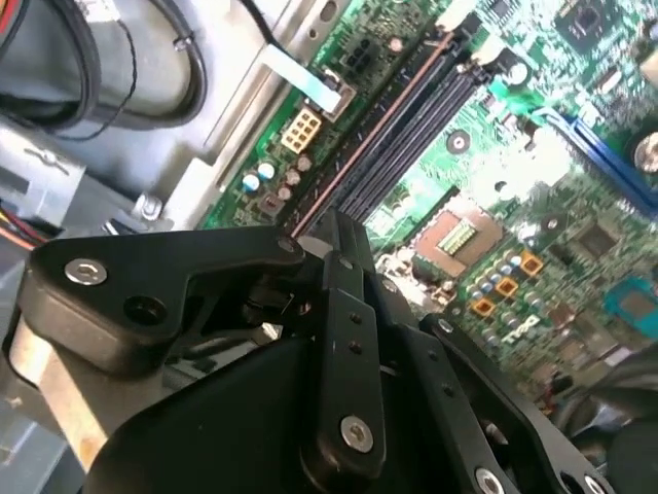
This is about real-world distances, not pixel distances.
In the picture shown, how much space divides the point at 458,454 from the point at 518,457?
29mm

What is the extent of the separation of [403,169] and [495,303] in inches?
4.21

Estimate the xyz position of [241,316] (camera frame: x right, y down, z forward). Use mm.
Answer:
(-22, 18, 105)

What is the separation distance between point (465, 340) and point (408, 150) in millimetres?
110

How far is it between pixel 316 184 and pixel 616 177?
5.98 inches

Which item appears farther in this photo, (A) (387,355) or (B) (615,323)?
(B) (615,323)

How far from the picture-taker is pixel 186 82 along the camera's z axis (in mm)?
199

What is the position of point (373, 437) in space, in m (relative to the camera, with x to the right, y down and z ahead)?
(0.007, 0.030, 0.063)

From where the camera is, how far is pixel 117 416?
6.1 cm

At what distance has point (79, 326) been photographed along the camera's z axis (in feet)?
0.206

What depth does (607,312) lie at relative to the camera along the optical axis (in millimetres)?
247

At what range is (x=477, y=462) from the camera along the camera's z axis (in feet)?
0.219

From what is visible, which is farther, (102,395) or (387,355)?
(387,355)

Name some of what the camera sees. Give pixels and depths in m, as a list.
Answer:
- ram (375, 128): 0.165 m

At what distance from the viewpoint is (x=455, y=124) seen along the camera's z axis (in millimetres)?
197

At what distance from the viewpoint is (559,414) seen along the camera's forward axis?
0.739 ft

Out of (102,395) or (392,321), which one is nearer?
(102,395)

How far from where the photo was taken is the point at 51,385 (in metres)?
0.066
